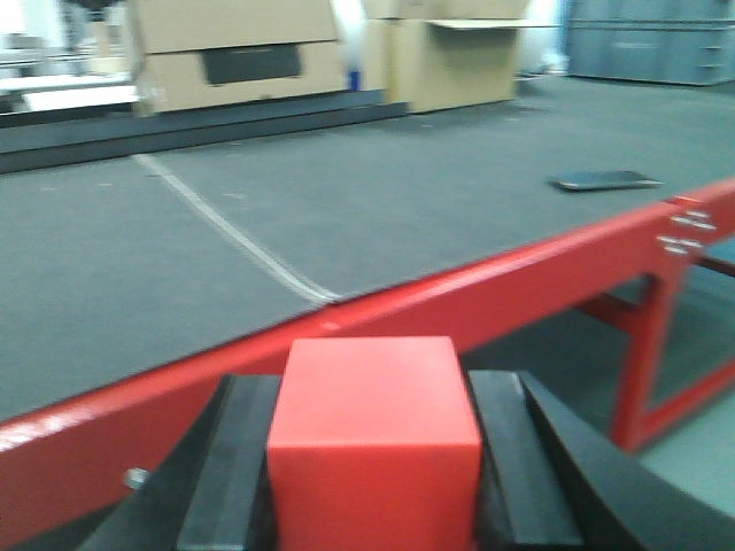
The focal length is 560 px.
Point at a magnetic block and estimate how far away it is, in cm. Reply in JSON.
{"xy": [376, 444], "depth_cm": 8.7}
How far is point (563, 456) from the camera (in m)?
0.083
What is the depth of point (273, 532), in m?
0.089
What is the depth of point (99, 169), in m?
1.233
